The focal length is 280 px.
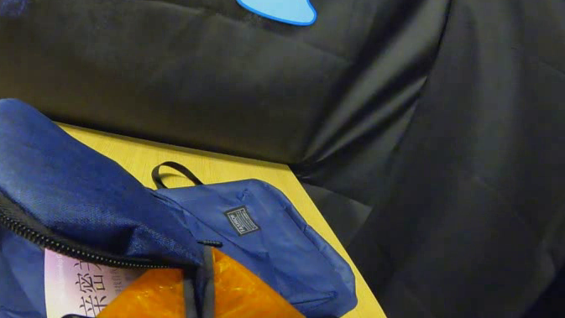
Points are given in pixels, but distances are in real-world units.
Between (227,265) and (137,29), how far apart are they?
1.412 feet

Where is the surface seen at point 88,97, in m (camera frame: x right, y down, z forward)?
(-0.346, -0.125, 0.385)

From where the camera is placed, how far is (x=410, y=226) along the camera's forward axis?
0.714 metres

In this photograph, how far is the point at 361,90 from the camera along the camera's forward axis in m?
0.584

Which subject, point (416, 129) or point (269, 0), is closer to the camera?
point (269, 0)

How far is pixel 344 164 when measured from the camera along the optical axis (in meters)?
0.694

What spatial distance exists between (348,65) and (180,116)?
373mm

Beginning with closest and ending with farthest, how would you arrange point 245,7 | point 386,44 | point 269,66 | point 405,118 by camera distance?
point 245,7
point 269,66
point 386,44
point 405,118

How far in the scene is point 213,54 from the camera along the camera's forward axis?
1.399ft

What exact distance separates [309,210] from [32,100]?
1.966ft

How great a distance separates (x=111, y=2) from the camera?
0.299 m

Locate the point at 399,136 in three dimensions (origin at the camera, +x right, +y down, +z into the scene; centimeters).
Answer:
(34.1, -6.4, 72.4)

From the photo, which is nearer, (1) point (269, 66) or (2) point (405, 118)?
(1) point (269, 66)

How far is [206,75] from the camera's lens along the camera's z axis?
1.457ft

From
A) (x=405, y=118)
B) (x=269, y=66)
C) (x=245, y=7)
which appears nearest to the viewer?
(x=245, y=7)

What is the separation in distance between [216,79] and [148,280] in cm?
43.0

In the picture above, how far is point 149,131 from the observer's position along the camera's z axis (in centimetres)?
47.3

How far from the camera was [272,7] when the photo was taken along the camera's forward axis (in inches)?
16.33

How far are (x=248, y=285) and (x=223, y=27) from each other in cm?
44.4

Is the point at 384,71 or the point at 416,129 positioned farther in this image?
the point at 416,129

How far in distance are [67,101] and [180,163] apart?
0.263 meters

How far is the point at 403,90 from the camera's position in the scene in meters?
0.634

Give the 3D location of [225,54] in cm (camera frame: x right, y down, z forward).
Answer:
(-9.2, -20.9, 43.5)
